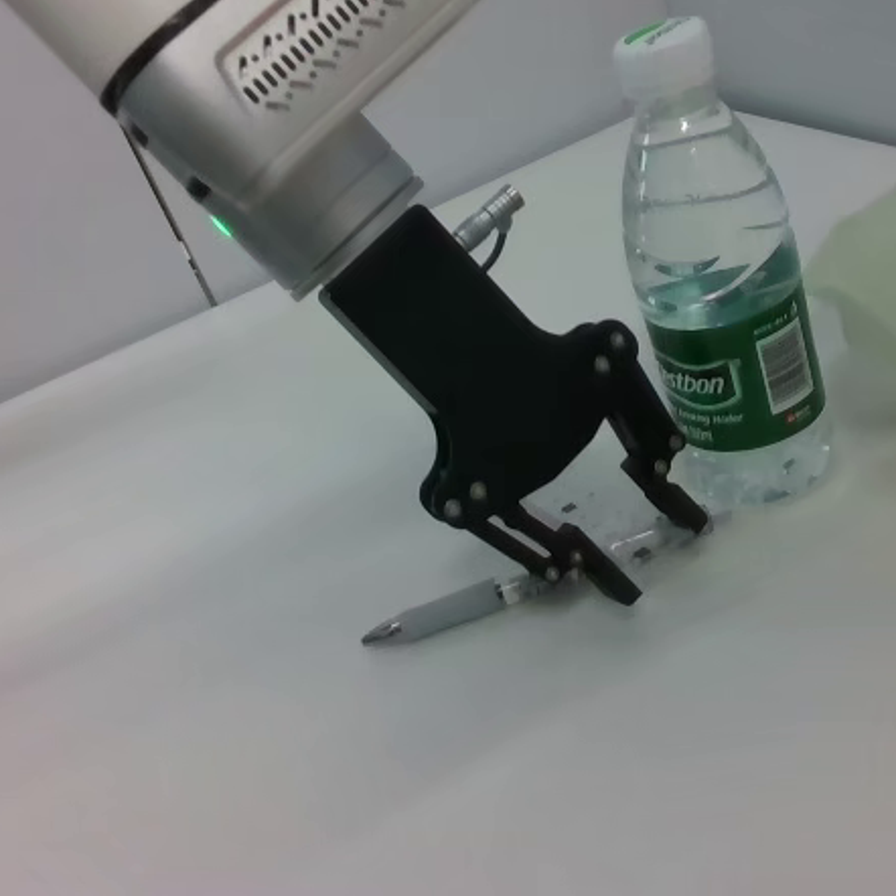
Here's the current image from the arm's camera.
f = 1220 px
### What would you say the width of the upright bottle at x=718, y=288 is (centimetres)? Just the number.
5.8

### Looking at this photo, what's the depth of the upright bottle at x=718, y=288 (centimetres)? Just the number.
42.0

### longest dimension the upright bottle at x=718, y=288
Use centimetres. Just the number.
17.9

